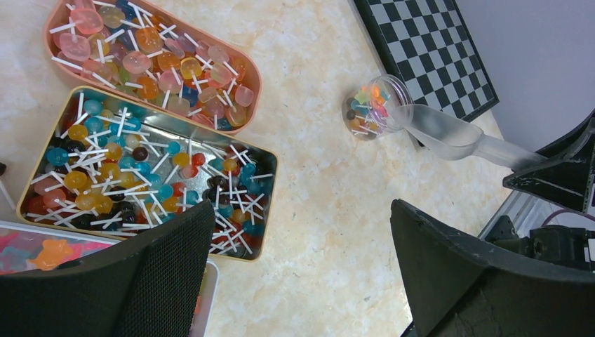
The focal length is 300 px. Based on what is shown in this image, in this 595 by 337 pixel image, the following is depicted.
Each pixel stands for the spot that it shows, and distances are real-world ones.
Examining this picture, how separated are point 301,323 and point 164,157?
0.792 ft

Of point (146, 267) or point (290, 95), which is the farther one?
point (290, 95)

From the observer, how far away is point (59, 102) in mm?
275

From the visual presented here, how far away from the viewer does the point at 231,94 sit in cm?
33.6

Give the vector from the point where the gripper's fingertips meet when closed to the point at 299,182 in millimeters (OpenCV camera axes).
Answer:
(-4, -1, 243)

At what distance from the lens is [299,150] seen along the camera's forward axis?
40.2cm

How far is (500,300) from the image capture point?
0.066m

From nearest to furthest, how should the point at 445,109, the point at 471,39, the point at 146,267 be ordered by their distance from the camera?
the point at 146,267 → the point at 445,109 → the point at 471,39

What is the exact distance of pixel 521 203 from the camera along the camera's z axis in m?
0.684

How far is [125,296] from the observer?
0.074m

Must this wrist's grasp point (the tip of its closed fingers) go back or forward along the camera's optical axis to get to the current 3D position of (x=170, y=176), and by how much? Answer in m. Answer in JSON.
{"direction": "forward", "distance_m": 0.154}

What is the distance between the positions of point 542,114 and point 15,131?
0.889 metres

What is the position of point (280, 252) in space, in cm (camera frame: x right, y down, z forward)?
(-2.6, 9.9, 35.8)

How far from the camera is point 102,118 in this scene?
0.269 m

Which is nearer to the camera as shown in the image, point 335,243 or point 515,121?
point 335,243

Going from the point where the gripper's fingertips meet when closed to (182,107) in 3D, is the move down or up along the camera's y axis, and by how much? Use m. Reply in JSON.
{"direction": "up", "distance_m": 0.080}

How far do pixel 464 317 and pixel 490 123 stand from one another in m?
0.738

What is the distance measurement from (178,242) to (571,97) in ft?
2.671

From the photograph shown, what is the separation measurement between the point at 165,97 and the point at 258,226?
0.158 m

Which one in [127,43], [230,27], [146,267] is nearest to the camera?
[146,267]

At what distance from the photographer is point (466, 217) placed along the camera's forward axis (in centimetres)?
56.8

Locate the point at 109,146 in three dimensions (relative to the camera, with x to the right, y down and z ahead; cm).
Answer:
(-17.0, -1.9, 26.4)

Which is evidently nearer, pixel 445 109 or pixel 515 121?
pixel 445 109

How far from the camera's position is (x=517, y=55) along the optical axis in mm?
658

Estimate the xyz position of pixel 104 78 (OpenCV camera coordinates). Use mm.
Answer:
(-172, -78, 260)

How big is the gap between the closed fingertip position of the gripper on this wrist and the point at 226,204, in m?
0.182

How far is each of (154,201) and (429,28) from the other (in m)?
0.589
